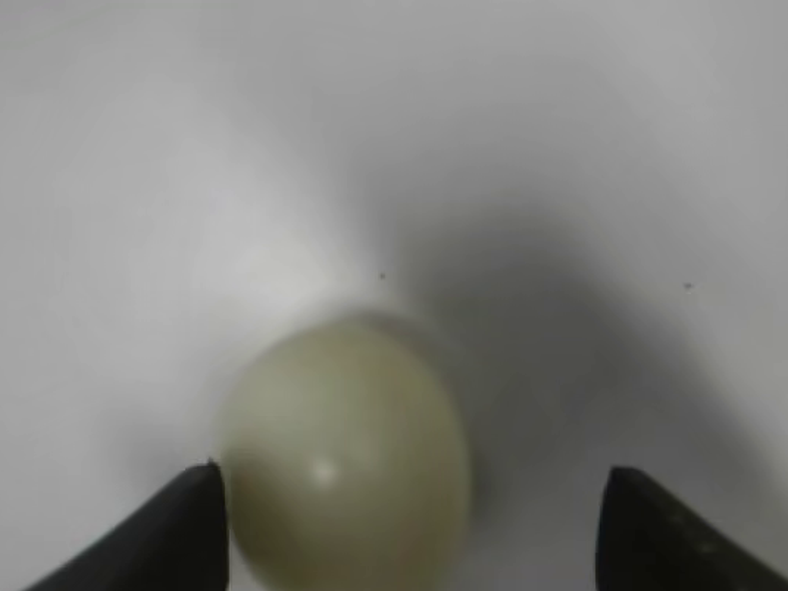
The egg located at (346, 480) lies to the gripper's left.
